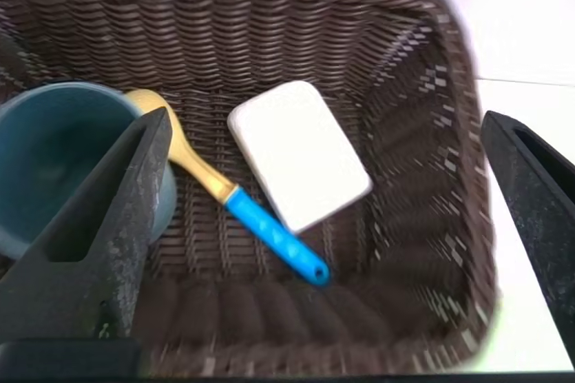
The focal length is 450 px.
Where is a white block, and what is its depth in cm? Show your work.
Location: (296, 147)
Opposite edges: (265, 92), (333, 213)
Size in pixels = √((333 − 265)² + (213 − 92)²) = 139 px
True size ≈ 8.8 cm
Depth = focal length × true size / size in pixels = 450 × 8.8 / 139 = 28.5 cm
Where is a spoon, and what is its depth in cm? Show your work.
Location: (305, 262)
Opposite edges: (130, 91), (320, 284)
Size in pixels = √((320 − 130)² + (284 − 91)²) = 271 px
True size ≈ 18.0 cm
Depth = focal length × true size / size in pixels = 450 × 18.0 / 271 = 29.9 cm
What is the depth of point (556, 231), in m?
0.091
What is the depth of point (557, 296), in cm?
9.2
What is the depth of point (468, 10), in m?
0.273
